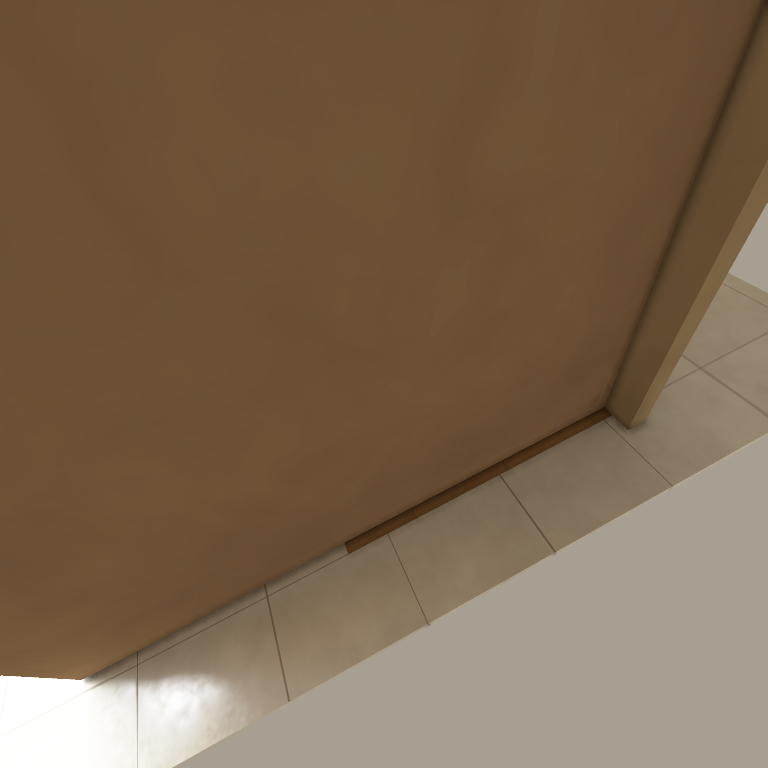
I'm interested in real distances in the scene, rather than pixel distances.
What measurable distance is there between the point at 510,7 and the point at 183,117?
0.567 meters

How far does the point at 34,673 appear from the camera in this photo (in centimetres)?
151.0

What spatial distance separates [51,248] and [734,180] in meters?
1.545

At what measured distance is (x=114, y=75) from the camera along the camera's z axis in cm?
53.3

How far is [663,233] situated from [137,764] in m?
2.634

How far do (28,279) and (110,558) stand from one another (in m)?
0.952

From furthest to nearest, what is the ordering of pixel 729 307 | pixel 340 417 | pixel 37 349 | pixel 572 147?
pixel 729 307, pixel 340 417, pixel 572 147, pixel 37 349

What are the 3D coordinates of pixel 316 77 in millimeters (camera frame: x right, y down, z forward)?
(-106, -481, 623)

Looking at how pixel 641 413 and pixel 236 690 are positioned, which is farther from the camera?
pixel 641 413

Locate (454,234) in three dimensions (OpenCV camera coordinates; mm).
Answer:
(165, -350, 929)

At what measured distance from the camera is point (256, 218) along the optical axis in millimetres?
728

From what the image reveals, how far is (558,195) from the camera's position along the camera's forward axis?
97.6 centimetres

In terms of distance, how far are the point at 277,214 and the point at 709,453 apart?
6.719 ft

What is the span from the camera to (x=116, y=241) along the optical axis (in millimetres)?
663

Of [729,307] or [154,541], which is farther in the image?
[729,307]

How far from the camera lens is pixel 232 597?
5.773 ft

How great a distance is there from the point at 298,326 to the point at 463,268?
44.1 cm

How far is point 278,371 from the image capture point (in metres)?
0.994

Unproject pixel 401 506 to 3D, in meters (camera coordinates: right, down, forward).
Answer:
(0.081, 0.566, 1.832)

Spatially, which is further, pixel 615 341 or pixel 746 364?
pixel 746 364

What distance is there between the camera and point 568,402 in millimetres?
1803

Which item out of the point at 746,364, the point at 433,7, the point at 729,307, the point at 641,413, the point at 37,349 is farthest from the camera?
the point at 729,307

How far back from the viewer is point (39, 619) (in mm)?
1290
